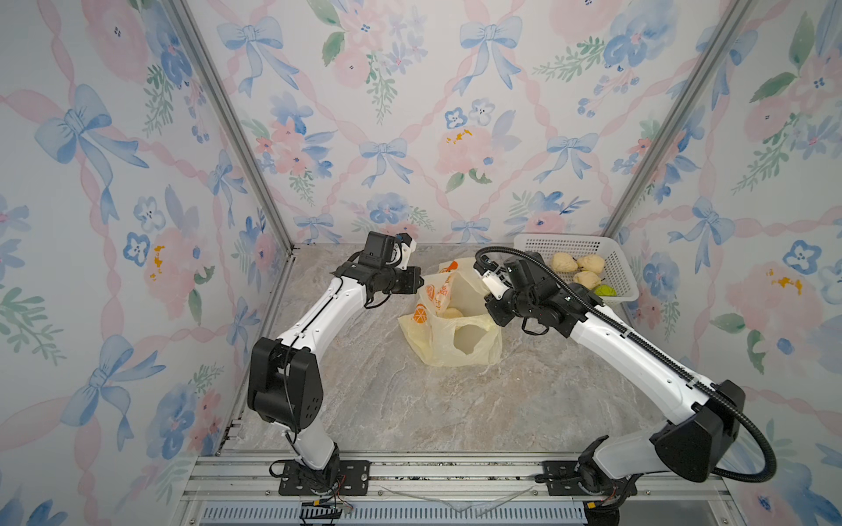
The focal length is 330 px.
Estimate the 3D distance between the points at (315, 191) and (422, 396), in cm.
74.0
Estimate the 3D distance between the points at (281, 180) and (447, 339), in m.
0.744
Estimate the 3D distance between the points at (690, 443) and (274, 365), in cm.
58.4
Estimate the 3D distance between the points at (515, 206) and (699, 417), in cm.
85.9
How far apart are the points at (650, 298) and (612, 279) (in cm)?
12.0
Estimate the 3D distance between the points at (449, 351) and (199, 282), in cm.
61.8
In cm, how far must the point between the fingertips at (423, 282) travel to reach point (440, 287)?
7.1
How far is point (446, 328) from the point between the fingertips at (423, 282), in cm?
15.2
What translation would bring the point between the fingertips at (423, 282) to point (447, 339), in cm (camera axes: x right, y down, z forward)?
5.9, 13.6, -8.7
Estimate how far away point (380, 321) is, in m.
1.035
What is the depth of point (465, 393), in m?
0.890
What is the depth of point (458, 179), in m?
1.066
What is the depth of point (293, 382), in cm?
45.5
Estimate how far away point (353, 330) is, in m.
1.015
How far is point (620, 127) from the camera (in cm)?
93.2
